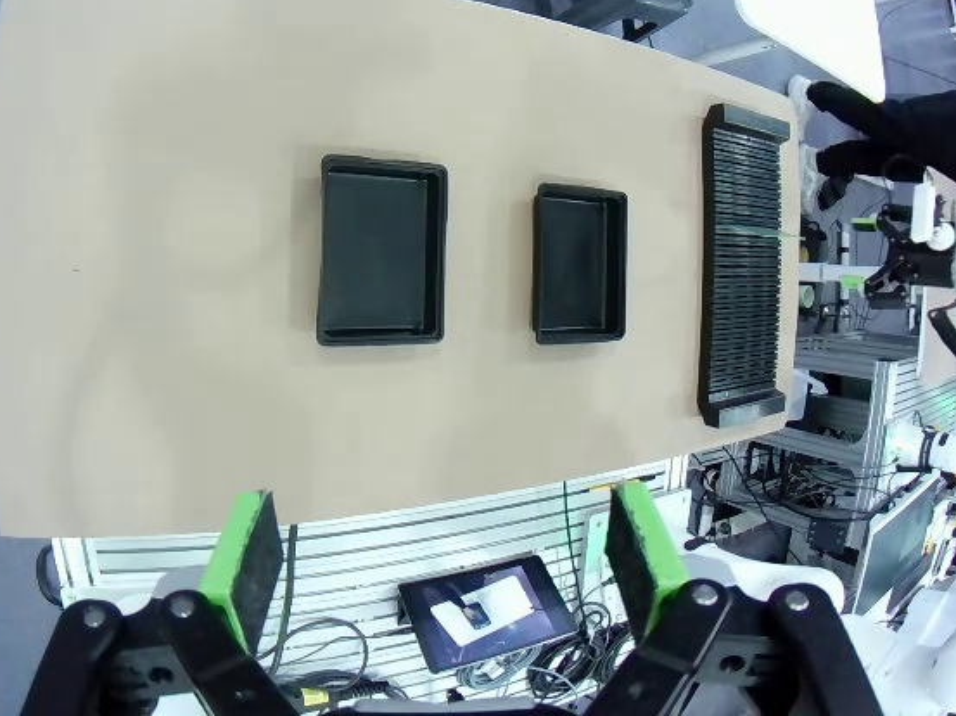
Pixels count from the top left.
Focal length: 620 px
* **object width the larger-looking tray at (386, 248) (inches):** 5.1
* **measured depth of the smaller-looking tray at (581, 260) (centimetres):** 77.1
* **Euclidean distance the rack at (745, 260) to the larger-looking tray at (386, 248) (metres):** 0.576
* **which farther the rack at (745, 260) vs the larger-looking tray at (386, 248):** rack
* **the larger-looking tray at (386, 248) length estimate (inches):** 7.5
